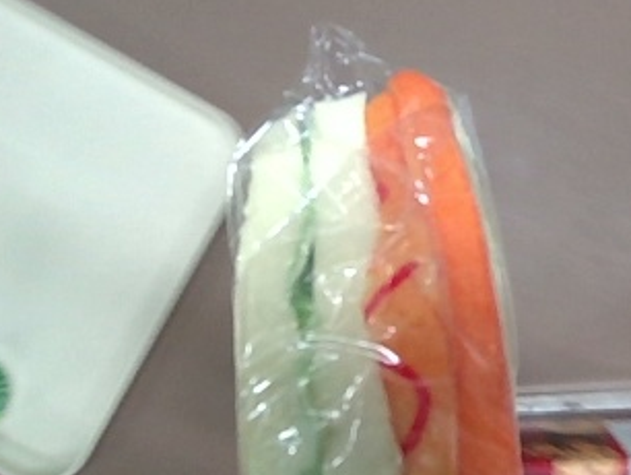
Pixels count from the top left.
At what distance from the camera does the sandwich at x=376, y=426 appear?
The depth is 0.117 m.
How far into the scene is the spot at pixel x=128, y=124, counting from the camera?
Depth: 0.534 m.
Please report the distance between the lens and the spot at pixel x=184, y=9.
That's 0.532 m.
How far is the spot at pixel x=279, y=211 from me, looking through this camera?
It's about 0.135 m away.
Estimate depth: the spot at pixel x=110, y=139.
Estimated at 0.535 m.
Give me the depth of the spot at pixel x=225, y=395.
0.527 m, roughly.
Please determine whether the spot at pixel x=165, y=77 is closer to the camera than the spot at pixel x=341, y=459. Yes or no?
No
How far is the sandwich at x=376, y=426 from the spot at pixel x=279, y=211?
About 0.040 m, straight-line.
